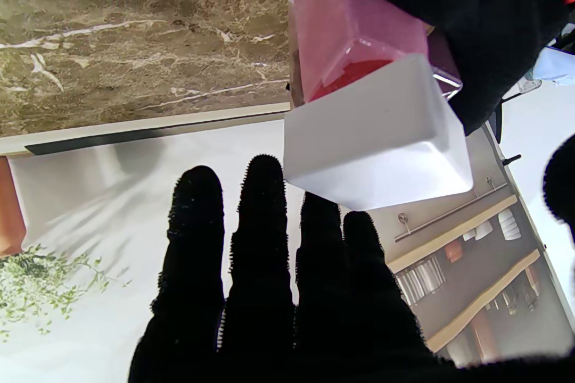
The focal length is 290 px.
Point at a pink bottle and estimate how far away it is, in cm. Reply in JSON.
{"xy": [358, 33], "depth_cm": 10.2}
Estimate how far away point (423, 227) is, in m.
0.777
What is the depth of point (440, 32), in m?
0.124
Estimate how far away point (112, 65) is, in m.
0.340
